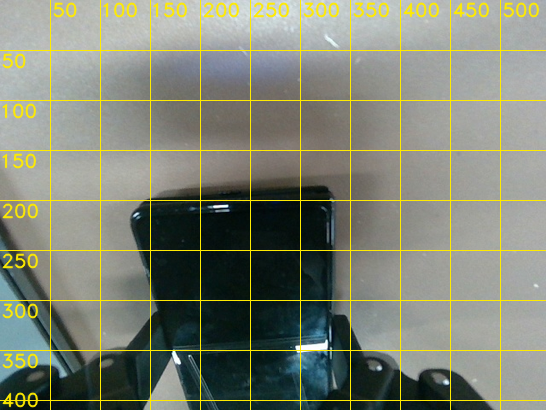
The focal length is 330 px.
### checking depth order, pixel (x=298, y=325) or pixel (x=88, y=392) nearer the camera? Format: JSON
{"value": "pixel (x=88, y=392)"}

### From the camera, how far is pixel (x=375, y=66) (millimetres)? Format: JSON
{"value_mm": 107}

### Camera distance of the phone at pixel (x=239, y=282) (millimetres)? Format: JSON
{"value_mm": 125}

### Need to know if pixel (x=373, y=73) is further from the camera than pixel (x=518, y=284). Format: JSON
{"value": false}

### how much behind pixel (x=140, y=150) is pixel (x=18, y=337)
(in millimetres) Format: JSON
{"value_mm": 31}

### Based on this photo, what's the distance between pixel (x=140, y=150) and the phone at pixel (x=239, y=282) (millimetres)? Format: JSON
{"value_mm": 61}

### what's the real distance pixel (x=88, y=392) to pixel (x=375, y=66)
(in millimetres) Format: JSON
{"value_mm": 136}

